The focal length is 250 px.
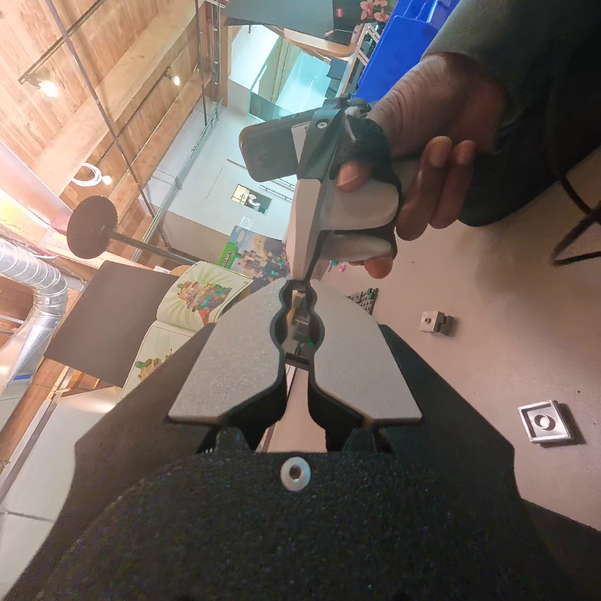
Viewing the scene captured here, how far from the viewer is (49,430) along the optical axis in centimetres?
360.5

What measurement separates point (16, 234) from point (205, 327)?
3.290m

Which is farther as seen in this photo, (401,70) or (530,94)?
(401,70)

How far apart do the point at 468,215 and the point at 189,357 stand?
227 millimetres

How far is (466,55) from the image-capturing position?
15.0cm

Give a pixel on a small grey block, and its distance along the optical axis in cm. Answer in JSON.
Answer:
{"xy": [434, 322], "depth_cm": 19.0}

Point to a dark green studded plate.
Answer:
(364, 299)

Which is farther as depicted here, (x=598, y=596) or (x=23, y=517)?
(x=23, y=517)

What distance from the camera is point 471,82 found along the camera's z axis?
6.18 inches

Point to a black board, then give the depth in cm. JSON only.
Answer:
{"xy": [107, 322], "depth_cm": 63.2}

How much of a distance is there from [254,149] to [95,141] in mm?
3949

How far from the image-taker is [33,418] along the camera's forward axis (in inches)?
136.36

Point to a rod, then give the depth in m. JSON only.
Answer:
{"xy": [92, 227], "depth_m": 1.537}

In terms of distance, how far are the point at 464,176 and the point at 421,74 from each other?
0.228 ft

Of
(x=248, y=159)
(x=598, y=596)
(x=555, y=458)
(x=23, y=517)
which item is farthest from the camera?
(x=23, y=517)

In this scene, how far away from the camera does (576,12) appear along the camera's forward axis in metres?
0.134

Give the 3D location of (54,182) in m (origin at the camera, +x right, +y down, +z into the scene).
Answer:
(-2.600, -1.241, 2.663)

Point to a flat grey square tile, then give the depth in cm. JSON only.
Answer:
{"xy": [546, 421], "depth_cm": 11.5}

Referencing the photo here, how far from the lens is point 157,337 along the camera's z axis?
1.908 ft

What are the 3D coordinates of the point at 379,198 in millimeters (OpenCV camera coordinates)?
(44, -56, 139)

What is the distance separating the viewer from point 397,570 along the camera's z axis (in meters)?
0.038

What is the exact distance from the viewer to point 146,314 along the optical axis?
2.042 ft

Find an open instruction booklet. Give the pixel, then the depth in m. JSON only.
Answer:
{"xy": [195, 299], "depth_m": 0.582}
